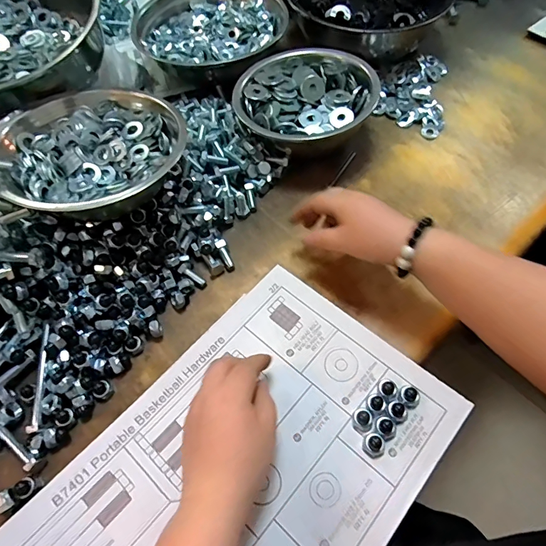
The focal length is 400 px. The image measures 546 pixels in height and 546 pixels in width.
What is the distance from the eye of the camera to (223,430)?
272 millimetres

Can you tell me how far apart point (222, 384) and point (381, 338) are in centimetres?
16.5

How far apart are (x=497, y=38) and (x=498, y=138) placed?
243 millimetres

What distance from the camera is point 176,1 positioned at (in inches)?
24.44

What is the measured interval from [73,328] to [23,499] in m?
0.141

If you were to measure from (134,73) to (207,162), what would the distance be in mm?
221

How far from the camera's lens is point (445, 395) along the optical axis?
1.142ft

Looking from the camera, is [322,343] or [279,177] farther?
[279,177]

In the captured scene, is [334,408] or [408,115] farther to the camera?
[408,115]

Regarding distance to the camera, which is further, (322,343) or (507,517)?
(507,517)

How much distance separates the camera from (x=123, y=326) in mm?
386

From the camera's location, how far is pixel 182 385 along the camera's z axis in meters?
0.367

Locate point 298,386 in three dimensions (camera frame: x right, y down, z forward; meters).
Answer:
(0.023, 0.103, 0.362)

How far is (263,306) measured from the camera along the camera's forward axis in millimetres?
404

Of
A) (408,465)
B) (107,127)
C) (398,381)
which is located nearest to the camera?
(408,465)

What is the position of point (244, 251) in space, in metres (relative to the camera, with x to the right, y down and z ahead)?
(-0.032, -0.023, 0.445)

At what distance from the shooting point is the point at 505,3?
697 millimetres

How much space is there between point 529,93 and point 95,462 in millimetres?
704

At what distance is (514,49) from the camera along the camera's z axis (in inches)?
24.76

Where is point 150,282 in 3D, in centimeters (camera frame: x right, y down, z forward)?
(-12.2, 1.0, 40.0)

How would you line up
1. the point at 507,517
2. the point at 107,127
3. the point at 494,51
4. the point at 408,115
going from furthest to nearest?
the point at 507,517
the point at 494,51
the point at 408,115
the point at 107,127

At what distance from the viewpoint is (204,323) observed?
40.7cm

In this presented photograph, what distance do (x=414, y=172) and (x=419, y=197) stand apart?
0.143 feet
